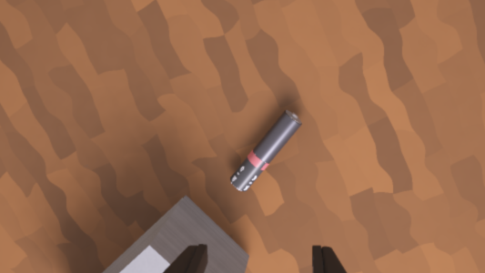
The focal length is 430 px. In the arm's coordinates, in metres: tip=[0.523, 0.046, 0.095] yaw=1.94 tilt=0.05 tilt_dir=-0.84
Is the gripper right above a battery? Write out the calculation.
Battery: at (266, 150)
Where the gripper would land: (285, 144)
Offset right in the picture ≈ -0.009 m
Offset up in the picture ≈ 0.000 m
Picture right, in the arm's axes = (cos(yaw), sin(yaw)) = (cos(1.94), sin(1.94)) = (-0.361, 0.933)
Picture up, in the arm's axes = (-sin(yaw), cos(yaw)) = (-0.933, -0.361)
Move = offset right × picture right + offset up × picture up = -0.009 × (-0.361, 0.933) + 0.000 × (-0.933, -0.361) = (0.003, -0.008) m
Goal = tip + move = (0.523, 0.046) + (0.003, -0.008) = (0.526, 0.038) m
Distance to move = √(0.003² + (-0.008)²) = 0.009 m
Lined up (within 0.02 m)? 0.009 < 0.02, so yes
